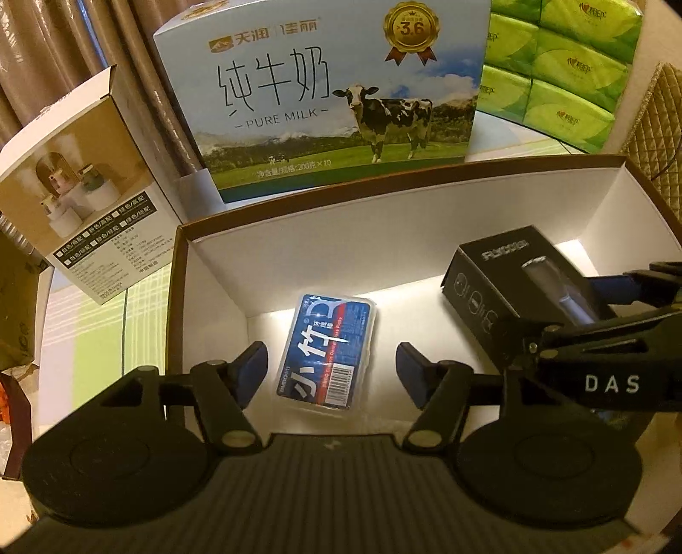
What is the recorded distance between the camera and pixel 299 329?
196 millimetres

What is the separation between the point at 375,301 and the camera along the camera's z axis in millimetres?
230

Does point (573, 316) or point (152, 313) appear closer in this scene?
point (573, 316)

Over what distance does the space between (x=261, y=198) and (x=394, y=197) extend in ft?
0.54

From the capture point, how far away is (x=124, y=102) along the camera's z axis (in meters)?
0.17

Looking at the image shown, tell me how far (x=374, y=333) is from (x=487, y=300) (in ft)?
0.29

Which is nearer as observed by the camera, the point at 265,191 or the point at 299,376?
the point at 299,376

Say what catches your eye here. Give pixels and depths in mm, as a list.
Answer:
- blue floss case [327,352]: 186 mm
- open box [427,172]: 149 mm

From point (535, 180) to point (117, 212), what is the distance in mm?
293

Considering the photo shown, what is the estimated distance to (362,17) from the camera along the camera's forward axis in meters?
0.16

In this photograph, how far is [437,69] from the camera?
203 mm

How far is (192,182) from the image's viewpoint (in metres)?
0.33

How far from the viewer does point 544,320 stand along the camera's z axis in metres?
0.13

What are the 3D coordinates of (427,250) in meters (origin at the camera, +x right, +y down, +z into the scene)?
(0.061, -0.014, 0.199)

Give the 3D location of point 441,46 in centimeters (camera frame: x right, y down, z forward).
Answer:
(8.3, -17.1, 18.6)

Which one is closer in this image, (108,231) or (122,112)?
(122,112)

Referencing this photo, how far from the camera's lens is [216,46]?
15.8cm

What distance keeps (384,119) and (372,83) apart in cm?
3.6
